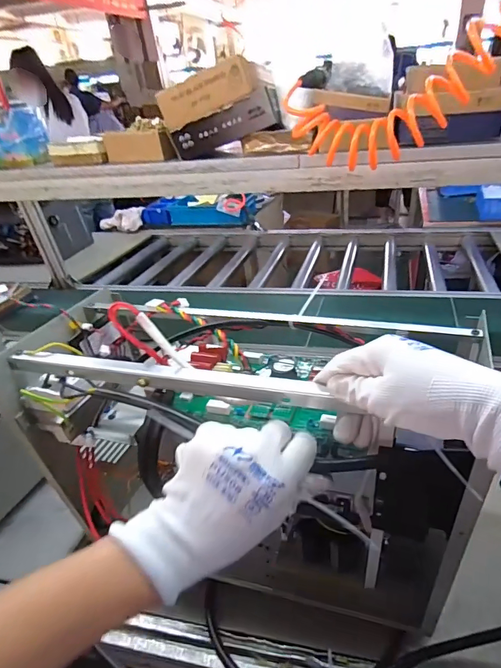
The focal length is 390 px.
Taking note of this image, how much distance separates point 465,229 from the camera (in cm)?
162.7

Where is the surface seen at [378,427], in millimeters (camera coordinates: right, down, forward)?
(102, 76, 289)

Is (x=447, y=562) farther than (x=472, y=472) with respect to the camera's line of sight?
Yes

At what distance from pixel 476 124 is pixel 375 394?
663mm

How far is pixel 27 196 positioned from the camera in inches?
40.02

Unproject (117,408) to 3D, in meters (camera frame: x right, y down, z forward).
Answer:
(-0.141, 0.086, 0.431)

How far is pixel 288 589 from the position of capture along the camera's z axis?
0.433m

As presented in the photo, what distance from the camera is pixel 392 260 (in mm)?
1453

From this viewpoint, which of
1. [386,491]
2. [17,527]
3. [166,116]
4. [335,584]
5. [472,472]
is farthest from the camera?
[166,116]

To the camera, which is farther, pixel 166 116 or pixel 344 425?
pixel 166 116

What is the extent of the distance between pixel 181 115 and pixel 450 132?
0.476 meters

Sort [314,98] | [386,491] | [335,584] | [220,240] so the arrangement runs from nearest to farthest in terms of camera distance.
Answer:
[386,491]
[335,584]
[314,98]
[220,240]

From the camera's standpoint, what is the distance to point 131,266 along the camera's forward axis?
71.07 inches

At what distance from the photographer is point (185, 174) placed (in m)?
0.857

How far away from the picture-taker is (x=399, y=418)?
23.1cm

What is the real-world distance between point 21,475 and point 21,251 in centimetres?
161.9

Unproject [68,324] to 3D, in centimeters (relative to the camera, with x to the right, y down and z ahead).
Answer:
(-20.4, -0.3, 47.9)

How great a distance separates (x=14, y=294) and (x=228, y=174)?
2.997 ft

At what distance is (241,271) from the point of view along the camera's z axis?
1959 millimetres

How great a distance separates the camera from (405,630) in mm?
358

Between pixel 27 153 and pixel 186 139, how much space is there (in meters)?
0.433

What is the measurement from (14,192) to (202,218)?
1108mm

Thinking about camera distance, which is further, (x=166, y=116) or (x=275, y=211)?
(x=275, y=211)
